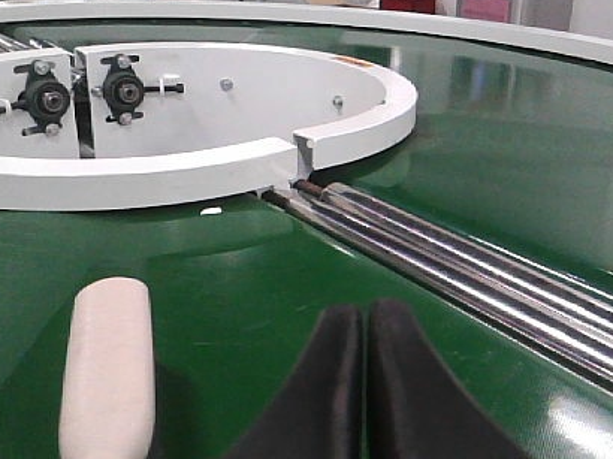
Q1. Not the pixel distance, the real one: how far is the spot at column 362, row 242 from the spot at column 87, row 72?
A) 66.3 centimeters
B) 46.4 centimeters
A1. A)

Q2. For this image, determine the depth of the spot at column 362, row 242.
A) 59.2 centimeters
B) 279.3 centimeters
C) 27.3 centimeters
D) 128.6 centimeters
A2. A)

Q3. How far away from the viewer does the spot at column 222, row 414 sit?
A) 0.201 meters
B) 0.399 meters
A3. B)

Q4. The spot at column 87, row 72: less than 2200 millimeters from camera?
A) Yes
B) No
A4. A)

